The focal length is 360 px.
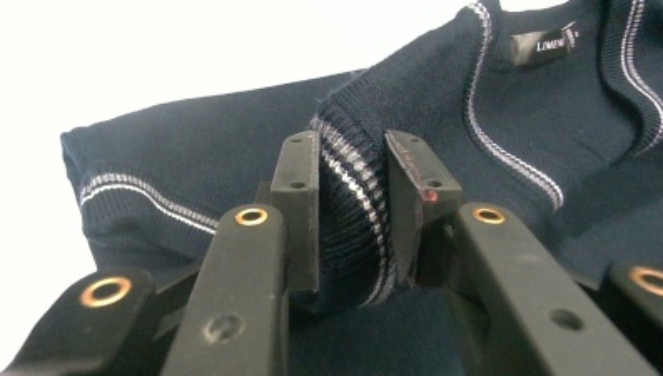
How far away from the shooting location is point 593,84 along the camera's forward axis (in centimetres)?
21.0

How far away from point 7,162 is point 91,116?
5.0 cm

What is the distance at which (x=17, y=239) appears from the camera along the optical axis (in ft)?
0.554

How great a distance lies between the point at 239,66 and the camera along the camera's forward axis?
0.281m

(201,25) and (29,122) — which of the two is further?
(201,25)

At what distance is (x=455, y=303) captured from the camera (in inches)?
3.11

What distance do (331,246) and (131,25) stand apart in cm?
28.0

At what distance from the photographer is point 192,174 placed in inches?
8.14

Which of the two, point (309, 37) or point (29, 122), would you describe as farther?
point (309, 37)

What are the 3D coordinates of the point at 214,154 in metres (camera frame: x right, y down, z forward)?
(-0.071, -0.020, 0.220)

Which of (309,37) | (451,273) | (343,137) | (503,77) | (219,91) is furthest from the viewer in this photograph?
(309,37)

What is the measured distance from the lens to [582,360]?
0.047m

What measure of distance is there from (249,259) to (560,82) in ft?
0.694

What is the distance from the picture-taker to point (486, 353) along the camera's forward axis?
0.211 feet

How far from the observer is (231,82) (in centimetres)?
26.6

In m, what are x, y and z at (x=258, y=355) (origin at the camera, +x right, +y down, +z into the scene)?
(-0.010, 0.023, 0.049)

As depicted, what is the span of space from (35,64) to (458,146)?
0.278 meters

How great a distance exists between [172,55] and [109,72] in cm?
4.6

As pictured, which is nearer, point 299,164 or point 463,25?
point 299,164

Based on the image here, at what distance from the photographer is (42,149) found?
20.1 cm

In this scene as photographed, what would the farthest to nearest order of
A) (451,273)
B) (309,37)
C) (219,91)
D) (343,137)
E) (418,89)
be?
1. (309,37)
2. (219,91)
3. (418,89)
4. (343,137)
5. (451,273)

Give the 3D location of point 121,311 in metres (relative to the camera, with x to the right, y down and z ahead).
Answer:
(-0.034, 0.020, 0.058)
